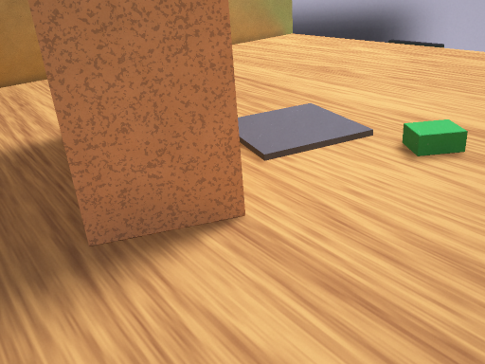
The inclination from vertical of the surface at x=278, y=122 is 90°.
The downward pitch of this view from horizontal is 25°.
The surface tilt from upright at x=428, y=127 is 90°.
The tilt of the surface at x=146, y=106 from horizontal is 90°.
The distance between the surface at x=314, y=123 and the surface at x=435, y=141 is 118 mm.
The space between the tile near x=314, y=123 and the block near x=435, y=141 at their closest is 30 mm.
